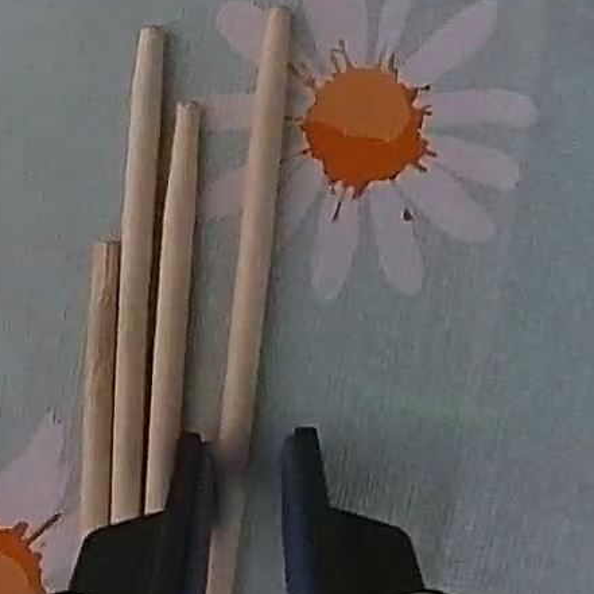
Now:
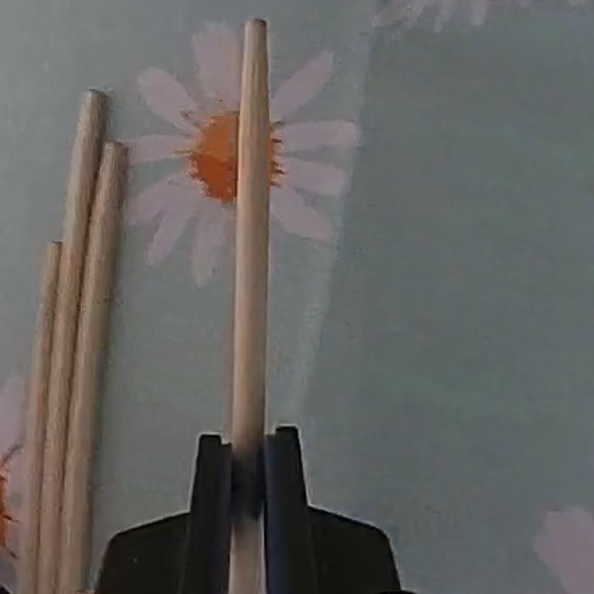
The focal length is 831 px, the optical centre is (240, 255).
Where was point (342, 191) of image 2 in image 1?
[514, 184]
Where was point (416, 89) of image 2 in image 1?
out of view
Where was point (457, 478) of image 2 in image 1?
out of view
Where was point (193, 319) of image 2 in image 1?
[315, 347]
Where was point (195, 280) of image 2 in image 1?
[318, 295]
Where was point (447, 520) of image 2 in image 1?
out of view
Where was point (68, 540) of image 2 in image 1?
out of view
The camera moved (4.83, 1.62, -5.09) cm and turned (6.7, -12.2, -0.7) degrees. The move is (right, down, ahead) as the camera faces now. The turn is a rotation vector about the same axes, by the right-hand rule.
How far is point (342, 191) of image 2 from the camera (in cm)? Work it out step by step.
In image 1: (514, 184)
Lens distortion: too large to triangulate
Depth: about 16.5 cm
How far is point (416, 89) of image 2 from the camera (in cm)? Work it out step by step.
In image 1: out of view, so can't triangulate
Depth: about 16.2 cm
